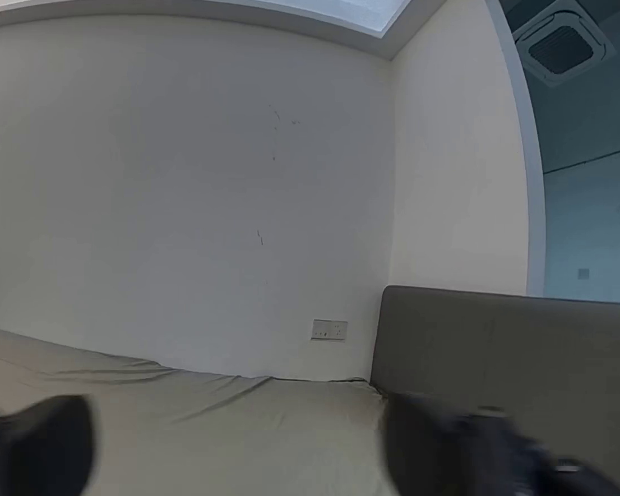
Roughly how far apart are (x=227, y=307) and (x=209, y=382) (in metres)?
0.350

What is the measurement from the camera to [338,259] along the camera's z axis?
5.126 feet

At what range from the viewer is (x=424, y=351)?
1.171m

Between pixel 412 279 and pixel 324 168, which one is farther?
pixel 324 168

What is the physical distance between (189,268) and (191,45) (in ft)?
3.933

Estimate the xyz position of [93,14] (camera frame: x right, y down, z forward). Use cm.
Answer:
(-117.7, -140.7, 122.6)

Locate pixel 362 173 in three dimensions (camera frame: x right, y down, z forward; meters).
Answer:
(0.284, -0.385, 1.636)

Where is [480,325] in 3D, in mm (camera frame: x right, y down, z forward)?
(555, 239, 928)

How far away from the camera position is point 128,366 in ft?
3.715

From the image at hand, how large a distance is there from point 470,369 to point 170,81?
1786 mm

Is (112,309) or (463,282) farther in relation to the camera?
(112,309)

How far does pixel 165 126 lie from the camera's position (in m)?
1.345

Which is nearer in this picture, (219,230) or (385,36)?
(219,230)

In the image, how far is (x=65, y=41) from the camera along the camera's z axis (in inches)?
46.28

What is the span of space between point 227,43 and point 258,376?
173.8cm

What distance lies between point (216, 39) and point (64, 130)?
951mm

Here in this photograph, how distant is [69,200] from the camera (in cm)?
118.1

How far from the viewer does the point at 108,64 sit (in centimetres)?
126.0

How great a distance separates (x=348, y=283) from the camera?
1.570 metres

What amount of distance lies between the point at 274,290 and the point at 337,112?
3.243 ft

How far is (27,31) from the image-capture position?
3.560ft
